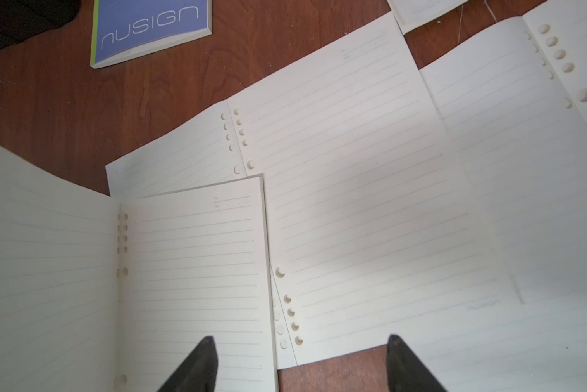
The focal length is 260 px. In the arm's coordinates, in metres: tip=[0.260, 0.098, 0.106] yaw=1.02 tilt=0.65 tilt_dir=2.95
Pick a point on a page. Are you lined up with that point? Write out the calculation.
Page: at (195, 283)
Where the gripper would land if lowered straight down: (343, 302)
Gap right in the image: about -0.123 m
Gap up in the image: about 0.008 m
Image right, in the arm's axes = (cos(yaw), sin(yaw)) = (cos(1.02), sin(1.02)) = (0.523, 0.852)
Image up, in the arm's axes = (-sin(yaw), cos(yaw)) = (-0.852, 0.523)
Move = gap right * image right + gap up * image up = -0.123 * (0.523, 0.852) + 0.008 * (-0.852, 0.523) = (-0.071, -0.101) m
Goal = tip + move = (0.260, 0.098) + (-0.071, -0.101) = (0.189, -0.003) m
Distance to move = sqrt((-0.071)^2 + (-0.101)^2) = 0.123 m
Lined up (within 0.02 m)? 0.123 >= 0.02, so no
